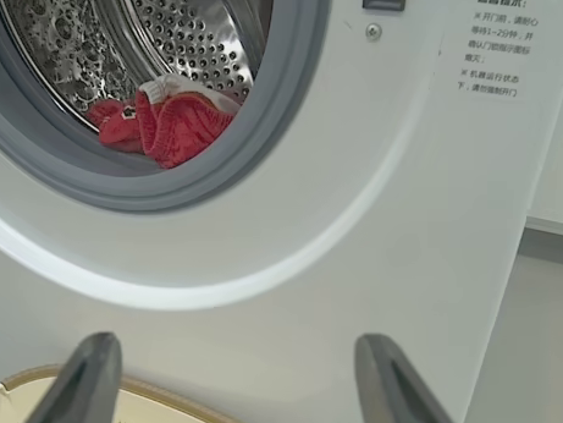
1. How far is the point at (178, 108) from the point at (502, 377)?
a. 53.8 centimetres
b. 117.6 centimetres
a. 53.8 centimetres
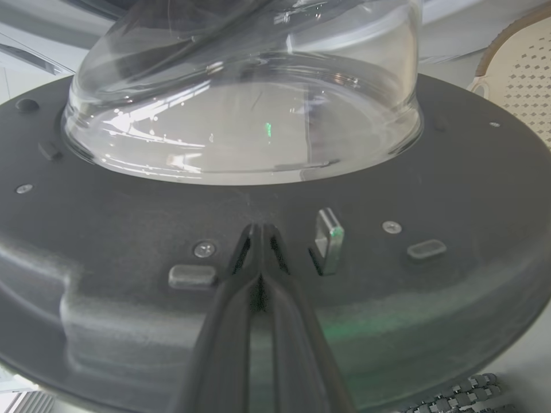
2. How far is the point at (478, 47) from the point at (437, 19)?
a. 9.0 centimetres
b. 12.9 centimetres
b. 12.9 centimetres
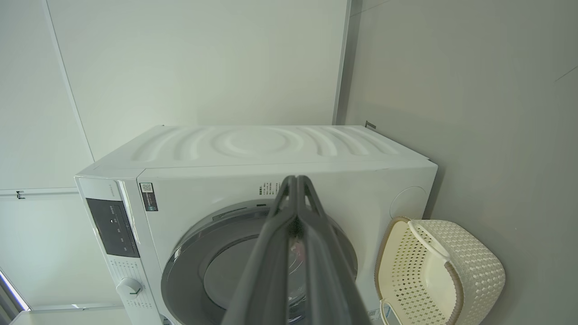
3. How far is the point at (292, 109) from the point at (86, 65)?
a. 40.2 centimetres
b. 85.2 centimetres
b. 85.2 centimetres
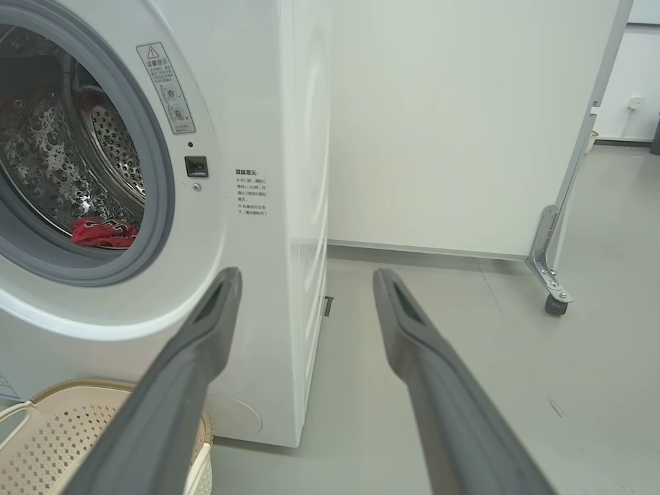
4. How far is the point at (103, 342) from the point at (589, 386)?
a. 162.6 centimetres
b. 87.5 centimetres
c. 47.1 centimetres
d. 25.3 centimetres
b. 87.5 centimetres
